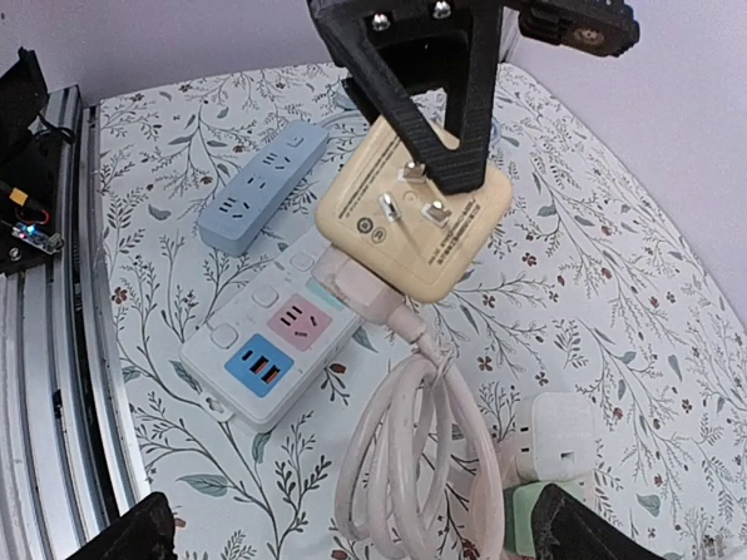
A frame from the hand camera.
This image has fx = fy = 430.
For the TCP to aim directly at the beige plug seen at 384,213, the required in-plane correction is 1.2 cm right and 5.3 cm up.
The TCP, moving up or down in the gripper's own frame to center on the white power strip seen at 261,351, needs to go 5.9 cm down.
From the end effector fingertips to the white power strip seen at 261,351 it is 19.1 cm.
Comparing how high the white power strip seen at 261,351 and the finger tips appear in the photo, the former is higher.
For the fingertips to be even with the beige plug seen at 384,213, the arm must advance 8.0 cm.
